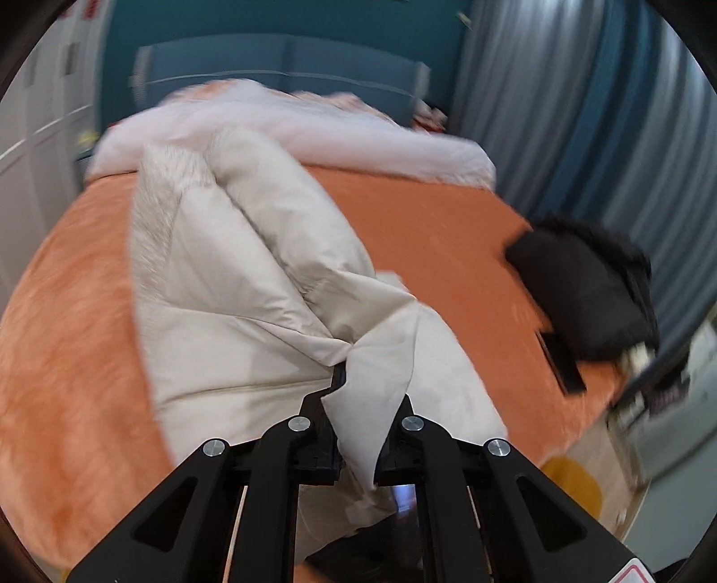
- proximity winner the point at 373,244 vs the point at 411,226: the point at 373,244
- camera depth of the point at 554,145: 1080 mm
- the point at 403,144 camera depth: 881 mm
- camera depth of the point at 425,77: 1463 mm
